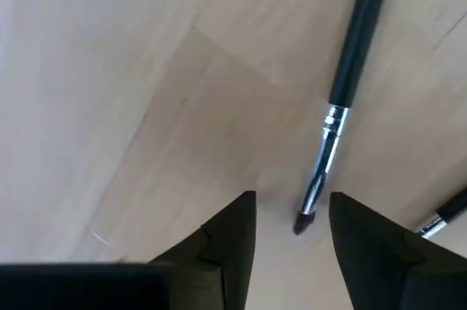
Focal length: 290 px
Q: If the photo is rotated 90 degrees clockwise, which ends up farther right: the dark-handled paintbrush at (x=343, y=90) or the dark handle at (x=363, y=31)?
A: the dark handle
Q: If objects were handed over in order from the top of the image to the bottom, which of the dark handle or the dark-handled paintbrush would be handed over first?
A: the dark handle
